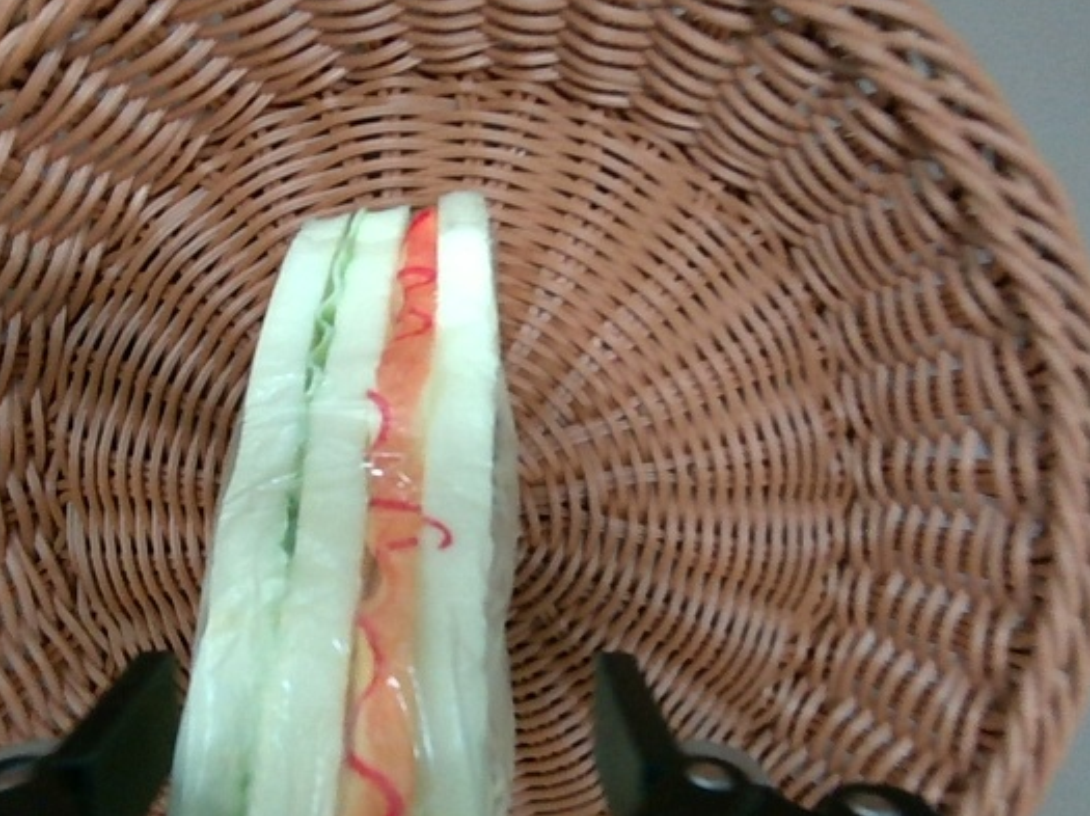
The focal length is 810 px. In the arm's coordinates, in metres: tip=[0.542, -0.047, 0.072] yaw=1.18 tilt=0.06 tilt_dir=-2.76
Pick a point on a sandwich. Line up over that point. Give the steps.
Sandwich: at (374, 594)
Going straight down, the gripper lands at: (392, 673)
Error right in the image ~ 0.001 m
Error up in the image ~ 0.027 m
Image right, in the arm's axes = (cos(yaw), sin(yaw)) = (cos(1.18), sin(1.18)) = (0.381, 0.925)
Image up, in the arm's axes = (-sin(yaw), cos(yaw)) = (-0.925, 0.381)
Move = error right * image right + error up * image up = 0.001 * (0.381, 0.925) + 0.027 * (-0.925, 0.381) = (-0.025, 0.011) m
Goal = tip + move = (0.542, -0.047) + (-0.025, 0.011) = (0.517, -0.036) m
Distance to move = sqrt((-0.025)**2 + 0.011**2) = 0.027 m
Lined up before moving (within 0.02 m)? 0.027 >= 0.02, so no
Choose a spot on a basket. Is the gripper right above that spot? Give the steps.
Basket: at (779, 322)
Going straight down, the gripper lands at: (392, 673)
Error right in the image ~ 0.095 m
Error up in the image ~ 0.069 m
Image right, in the arm's axes = (cos(yaw), sin(yaw)) = (cos(1.18), sin(1.18)) = (0.381, 0.925)
Image up, in the arm's axes = (-sin(yaw), cos(yaw)) = (-0.925, 0.381)
Move = error right * image right + error up * image up = 0.095 * (0.381, 0.925) + 0.069 * (-0.925, 0.381) = (-0.028, 0.114) m
Goal = tip + move = (0.542, -0.047) + (-0.028, 0.114) = (0.514, 0.067) m
Distance to move = sqrt((-0.028)**2 + 0.114**2) = 0.117 m
Lined up (within 0.02 m)? 0.117 >= 0.02, so no
